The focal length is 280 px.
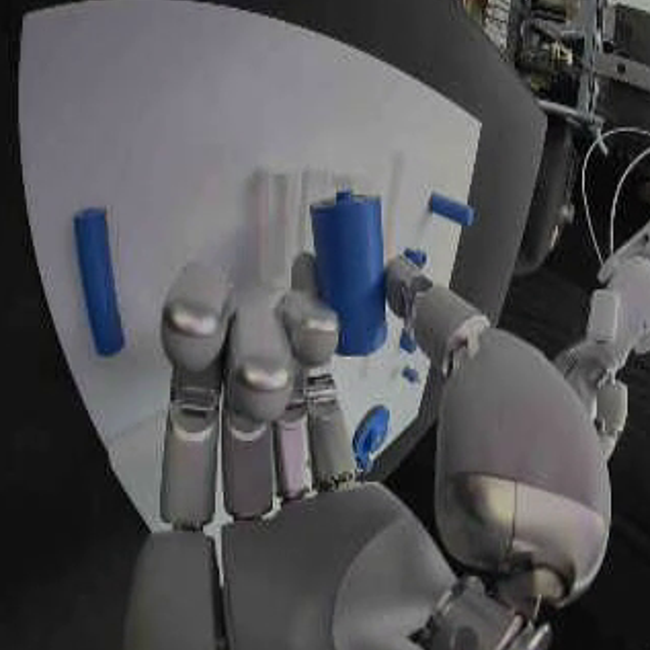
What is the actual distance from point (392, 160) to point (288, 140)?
0.300ft

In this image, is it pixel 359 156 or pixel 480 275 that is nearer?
pixel 359 156

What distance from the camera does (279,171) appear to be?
0.144 meters

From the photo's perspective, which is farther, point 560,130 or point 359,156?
point 560,130

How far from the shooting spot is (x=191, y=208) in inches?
4.81

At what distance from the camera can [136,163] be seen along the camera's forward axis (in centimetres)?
9.8

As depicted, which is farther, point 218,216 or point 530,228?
point 530,228

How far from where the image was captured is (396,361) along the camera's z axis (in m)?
0.317

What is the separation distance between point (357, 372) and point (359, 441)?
8.5 cm

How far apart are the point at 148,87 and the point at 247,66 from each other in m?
0.047

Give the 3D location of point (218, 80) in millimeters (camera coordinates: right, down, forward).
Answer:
(-52, -90, 106)

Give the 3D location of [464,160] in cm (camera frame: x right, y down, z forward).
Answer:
(15.2, -14.9, 26.0)

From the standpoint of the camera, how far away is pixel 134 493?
15.4cm

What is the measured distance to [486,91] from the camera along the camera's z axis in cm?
24.4

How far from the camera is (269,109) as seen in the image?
0.413 ft

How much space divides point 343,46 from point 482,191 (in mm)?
287

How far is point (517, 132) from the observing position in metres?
0.342

